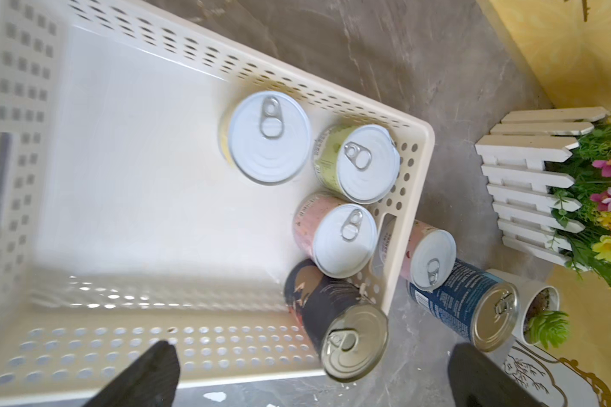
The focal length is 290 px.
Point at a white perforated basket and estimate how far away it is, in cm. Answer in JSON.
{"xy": [114, 243], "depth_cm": 26.6}
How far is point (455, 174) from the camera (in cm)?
43.2
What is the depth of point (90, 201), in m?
0.252
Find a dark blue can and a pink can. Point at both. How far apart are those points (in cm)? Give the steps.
Dark blue can: pixel (473, 302), depth ≈ 33.8 cm
Pink can: pixel (333, 226), depth ≈ 29.1 cm
Gap across the image ≈ 19.1 cm
Depth gap = 33.8 - 29.1 = 4.7 cm
Distance = √(gap across the image² + depth gap²) = √(19.1² + 4.7²) = 19.7 cm
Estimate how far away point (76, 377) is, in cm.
21.8
